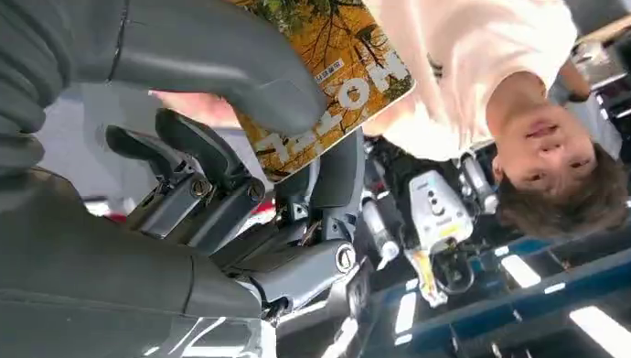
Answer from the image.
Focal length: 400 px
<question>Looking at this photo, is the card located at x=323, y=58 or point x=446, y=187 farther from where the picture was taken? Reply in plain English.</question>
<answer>When the card located at x=323, y=58 and point x=446, y=187 are compared by camera distance, the farther is point x=446, y=187.</answer>
